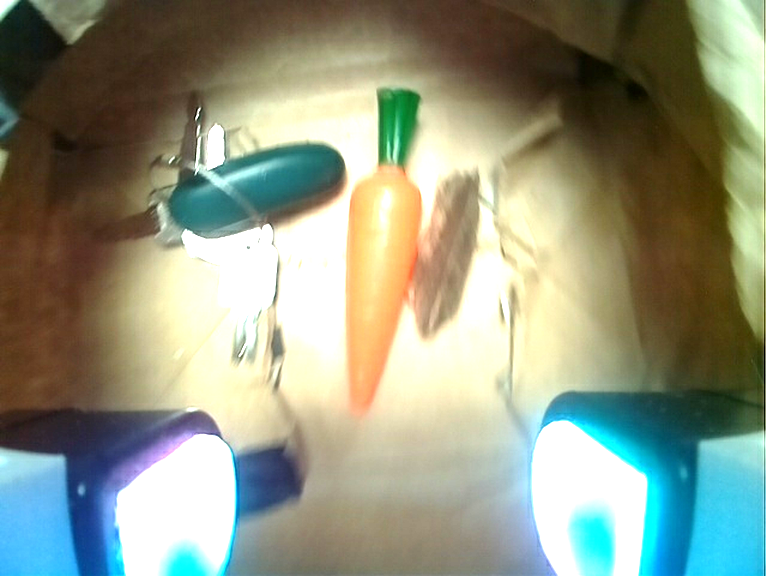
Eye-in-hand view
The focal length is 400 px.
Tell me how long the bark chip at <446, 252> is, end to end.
~7.6cm.
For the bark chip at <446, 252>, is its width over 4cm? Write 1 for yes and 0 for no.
0
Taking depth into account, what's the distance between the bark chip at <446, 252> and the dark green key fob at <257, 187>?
~8.5cm.
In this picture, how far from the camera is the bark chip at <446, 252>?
~17.4cm.
